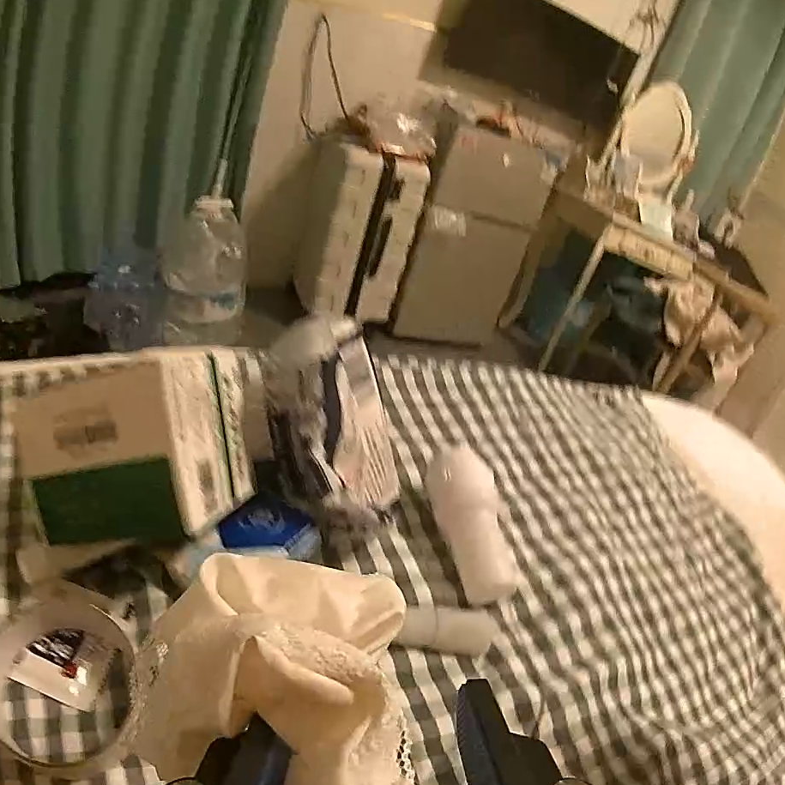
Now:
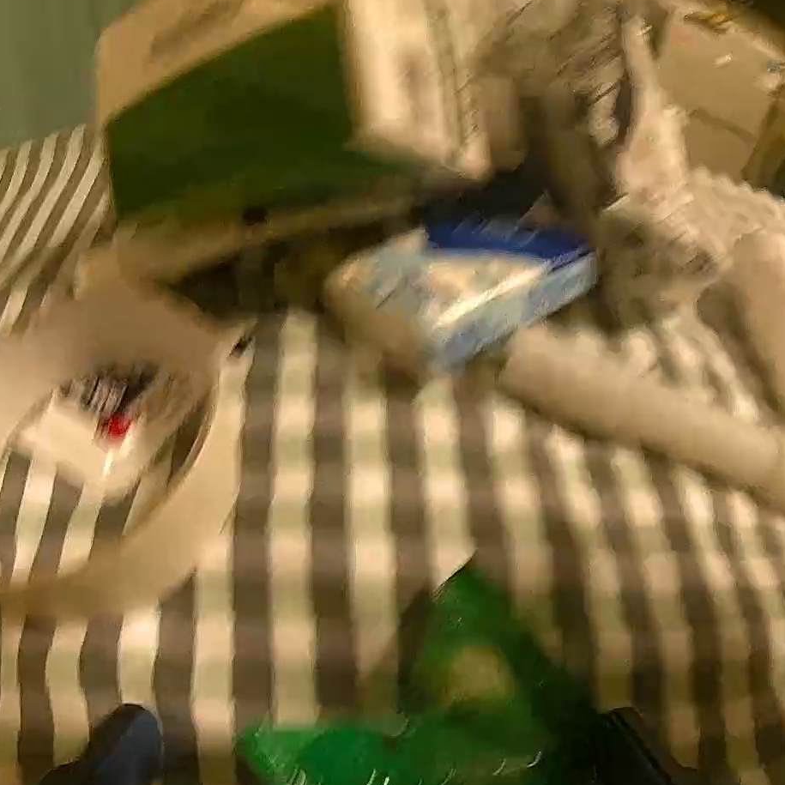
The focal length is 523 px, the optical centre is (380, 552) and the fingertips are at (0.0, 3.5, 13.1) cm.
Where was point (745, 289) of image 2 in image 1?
[430, 502]
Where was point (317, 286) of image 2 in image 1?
[163, 569]
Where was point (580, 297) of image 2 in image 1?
[313, 548]
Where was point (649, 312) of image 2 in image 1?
[358, 544]
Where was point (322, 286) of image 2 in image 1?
[165, 569]
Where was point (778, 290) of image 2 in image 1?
[450, 501]
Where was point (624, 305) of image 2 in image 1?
[341, 546]
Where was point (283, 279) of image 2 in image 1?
[142, 564]
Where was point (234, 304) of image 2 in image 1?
[117, 585]
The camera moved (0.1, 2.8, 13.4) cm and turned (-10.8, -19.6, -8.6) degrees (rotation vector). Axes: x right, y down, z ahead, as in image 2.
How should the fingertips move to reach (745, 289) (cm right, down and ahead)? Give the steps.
Match in image 1: (430, 502)
Lens distortion: too large to triangulate
Depth ≈ 15.0 cm
Right of the camera ≈ 14.5 cm
Down from the camera ≈ -10.5 cm
Offset = (right, down, depth) - fingertips = (14.5, -10.5, 15.0) - (0.0, 3.5, 13.1) = (14.5, -14.0, 1.9) cm
Between the fingers? no
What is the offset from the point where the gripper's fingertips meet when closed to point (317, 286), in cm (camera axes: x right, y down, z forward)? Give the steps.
Match in image 1: (163, 569)
Lens distortion: too large to triangulate
Depth ≈ 14.3 cm
Right of the camera ≈ -1.9 cm
Down from the camera ≈ -8.1 cm
Offset = (right, down, depth) - fingertips = (-1.9, -8.1, 14.3) - (0.0, 3.5, 13.1) = (-1.9, -11.6, 1.2) cm
Between the fingers? no
